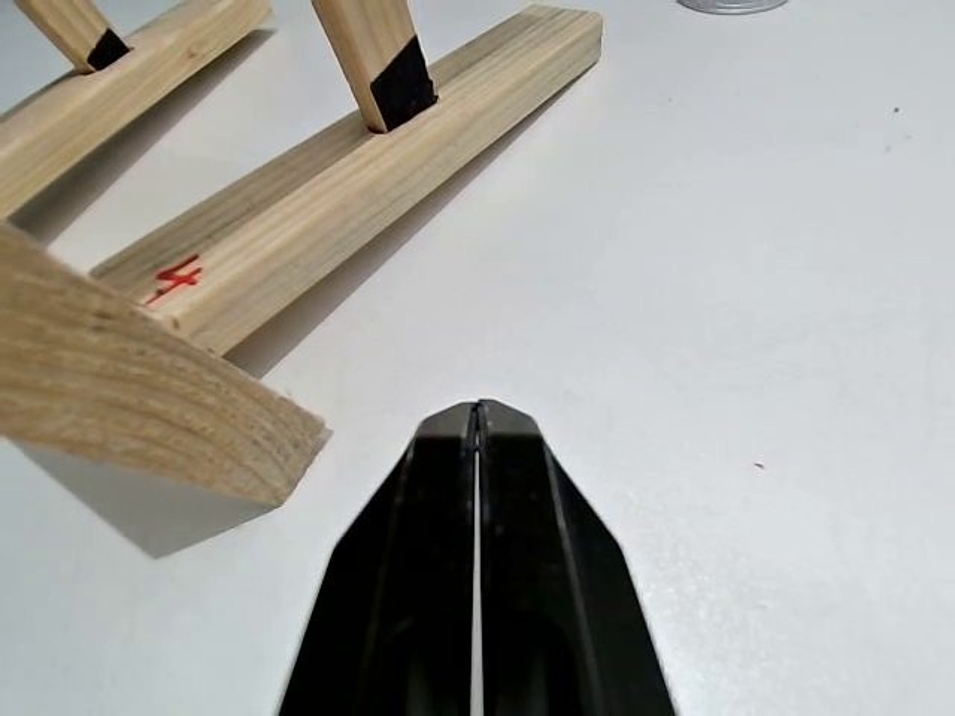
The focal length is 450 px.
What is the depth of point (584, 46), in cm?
19.3
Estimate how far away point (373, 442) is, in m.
0.121
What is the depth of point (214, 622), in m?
0.101
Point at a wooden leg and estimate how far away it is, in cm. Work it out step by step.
Location: (100, 387)
Endpoints: (84, 457), (164, 329)
Size in pixels = sqrt((164 - 84)^2 + (457 - 329)^2) = 151 px
Real size ≈ 2.6 cm
Distance = focal length * real size / size in pixels = 450 * 2.6 / 151 = 7.7 cm
